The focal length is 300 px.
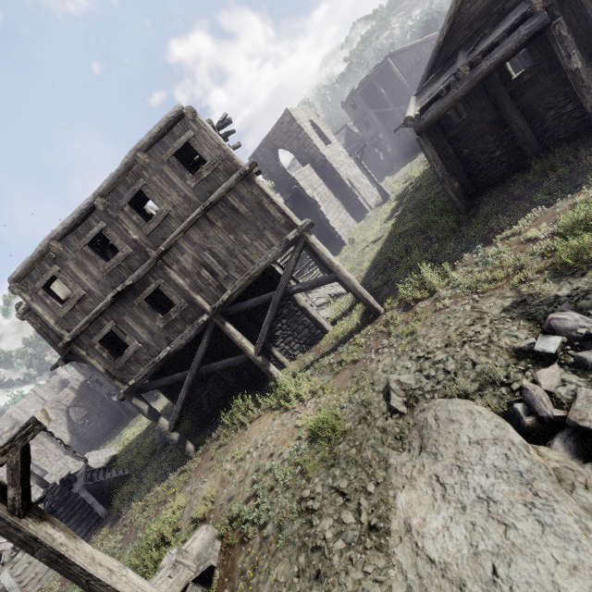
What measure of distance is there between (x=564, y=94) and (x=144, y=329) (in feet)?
58.5

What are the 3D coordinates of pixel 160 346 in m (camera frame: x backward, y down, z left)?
(-11.30, 1.92, 5.17)

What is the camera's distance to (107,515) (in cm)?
1411

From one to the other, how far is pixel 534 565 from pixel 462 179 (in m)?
14.4

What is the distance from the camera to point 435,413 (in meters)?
6.28

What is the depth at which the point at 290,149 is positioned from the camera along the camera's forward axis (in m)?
26.7

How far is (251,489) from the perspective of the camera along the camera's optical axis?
742 cm

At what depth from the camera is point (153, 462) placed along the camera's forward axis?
50.1 feet

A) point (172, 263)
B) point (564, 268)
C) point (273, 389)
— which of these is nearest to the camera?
point (564, 268)

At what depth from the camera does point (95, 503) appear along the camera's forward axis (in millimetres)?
14617

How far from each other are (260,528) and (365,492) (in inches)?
98.6

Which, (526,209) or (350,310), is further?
(350,310)

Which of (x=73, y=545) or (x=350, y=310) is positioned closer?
(x=73, y=545)

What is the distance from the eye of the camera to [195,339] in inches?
534

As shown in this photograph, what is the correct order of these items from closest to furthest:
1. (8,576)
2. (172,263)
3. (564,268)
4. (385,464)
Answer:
(385,464)
(564,268)
(172,263)
(8,576)

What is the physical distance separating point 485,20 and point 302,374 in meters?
15.0

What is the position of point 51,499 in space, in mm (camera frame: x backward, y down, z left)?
(-15008, 10341, 12405)

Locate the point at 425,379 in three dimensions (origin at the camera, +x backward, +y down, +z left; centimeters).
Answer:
(-733, 207, -319)

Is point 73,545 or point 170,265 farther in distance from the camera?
point 170,265

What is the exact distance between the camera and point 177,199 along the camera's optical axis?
10.5 m

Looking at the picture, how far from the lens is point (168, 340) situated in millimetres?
11297

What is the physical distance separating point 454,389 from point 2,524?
761cm

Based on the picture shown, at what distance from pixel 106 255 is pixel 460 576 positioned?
14533mm
